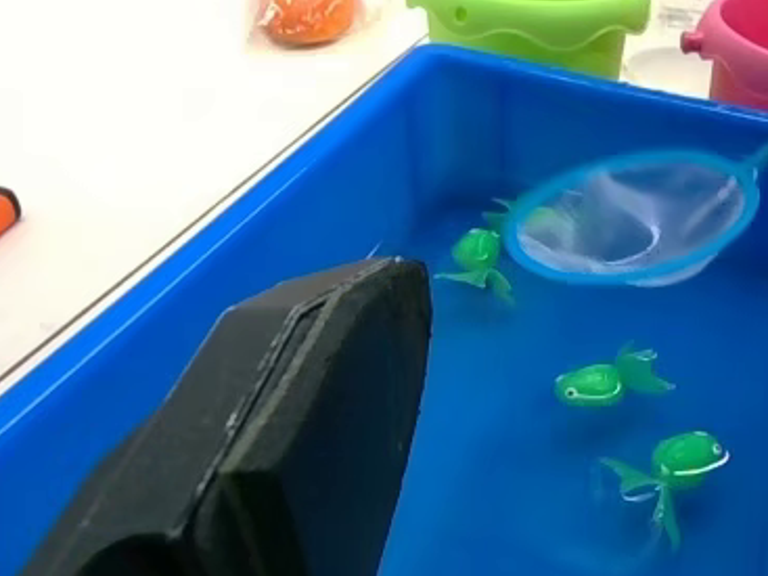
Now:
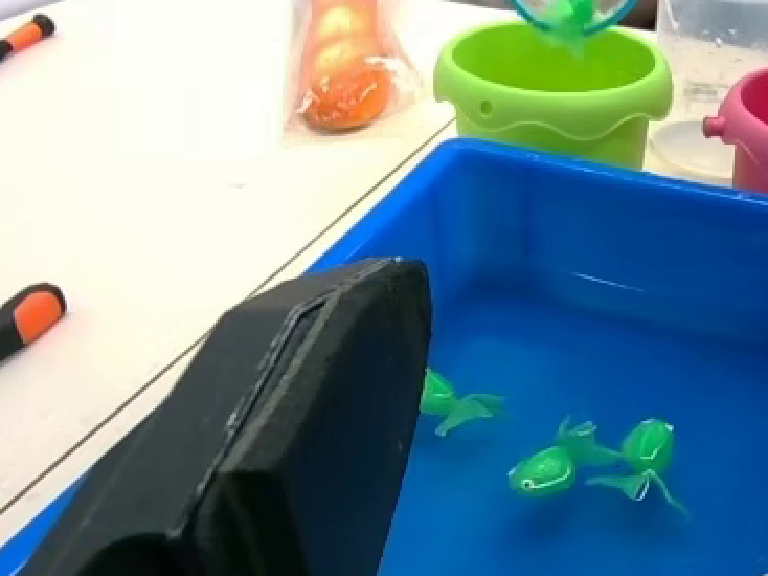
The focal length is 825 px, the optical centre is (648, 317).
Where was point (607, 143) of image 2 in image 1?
[584, 54]
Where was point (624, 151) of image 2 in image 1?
[601, 63]
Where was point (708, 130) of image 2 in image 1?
[686, 46]
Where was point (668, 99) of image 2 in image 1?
[645, 15]
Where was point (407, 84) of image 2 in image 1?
out of view
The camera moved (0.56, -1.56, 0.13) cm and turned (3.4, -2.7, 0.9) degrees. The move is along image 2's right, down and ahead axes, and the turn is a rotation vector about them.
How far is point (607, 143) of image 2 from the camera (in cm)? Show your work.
Same point in image 1: (584, 54)
Lens distortion: small
Corrected for the turn = (584, 54) rotated by (-3.4, 2.7, -0.9) degrees = (620, 108)
Parallax in y = 108 - 143 = -35 px
Pixels from centre = 108 - 317 = -209 px
Depth = (focal length * move down - pixels from centre * move ahead) / parallax = (825 * (-1.56) - (-209) * 0.13) / (-35) = (-1287 - (-27.17)) / (-35) = -1259.83 / (-35) = 36.0 cm
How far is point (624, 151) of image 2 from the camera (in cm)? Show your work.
Same point in image 1: (601, 63)
Lens distortion: small
Corrected for the turn = (601, 63) rotated by (-3.4, 2.7, -0.9) degrees = (637, 117)
Parallax in y = 117 - 151 = -34 px
Pixels from centre = 117 - 317 = -200 px
Depth = (focal length * move down - pixels from centre * move ahead) / parallax = (825 * (-1.56) - (-200) * 0.13) / (-34) = (-1287 - (-26)) / (-34) = -1261 / (-34) = 37.1 cm
